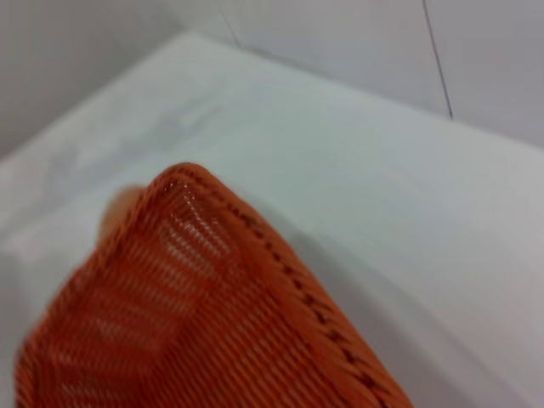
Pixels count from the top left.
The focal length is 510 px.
Estimate how far from the lens the orange basket located at (212, 314) is. Use a full sentence. Relative to the camera, the orange basket located at (212, 314) sits at a depth of 0.409 m.
Estimate how far from the lens the point at (518, 152) is. Use a full sentence. Relative to the camera, the point at (518, 152) sits at a depth of 0.413 m.
Estimate how far from the lens the point at (461, 231) is. Use a full sentence. Relative to the camera, the point at (461, 231) sits at a depth of 0.381 m.
Estimate how far from the lens the point at (516, 355) is. Use a full sentence. Relative to the camera, the point at (516, 355) sits at a depth of 0.308 m.
Estimate how far from the lens the point at (189, 61) is. Use a full sentence. Relative to the camera, the point at (189, 61) sits at a depth of 0.792 m.
